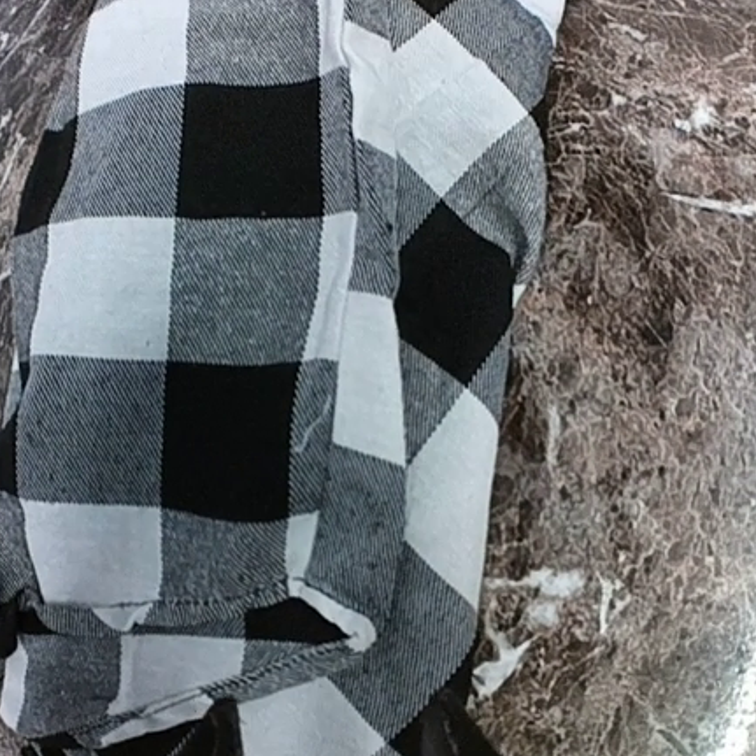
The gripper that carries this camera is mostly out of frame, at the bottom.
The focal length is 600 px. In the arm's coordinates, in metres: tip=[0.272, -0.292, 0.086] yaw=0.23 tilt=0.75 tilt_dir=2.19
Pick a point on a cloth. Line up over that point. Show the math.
Cloth: at (278, 237)
Going straight down, the gripper lands at: (396, 673)
Gap right in the picture ≈ -0.022 m
Gap up in the picture ≈ 0.109 m
Picture right, in the arm's axes = (cos(yaw), sin(yaw)) = (cos(0.23), sin(0.23)) = (0.974, 0.228)
Picture up, in the arm's axes = (-sin(yaw), cos(yaw)) = (-0.228, 0.974)
Move = gap right × picture right + gap up × picture up = -0.022 × (0.974, 0.228) + 0.109 × (-0.228, 0.974) = (-0.046, 0.101) m
New position = tip + move = (0.272, -0.292) + (-0.046, 0.101) = (0.226, -0.191) m
Distance to move = √((-0.046)² + 0.101²) = 0.111 m
Lined up already (within 0.02 m)? 0.111 ≥ 0.02, so no
